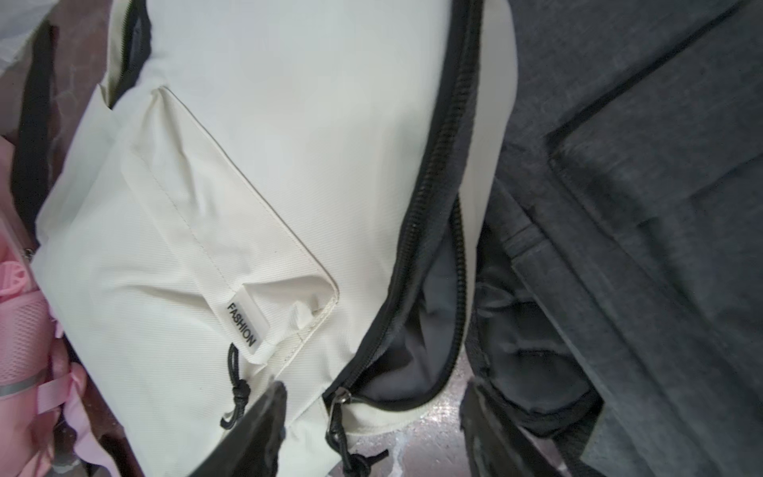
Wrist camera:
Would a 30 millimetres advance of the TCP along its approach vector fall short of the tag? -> Yes
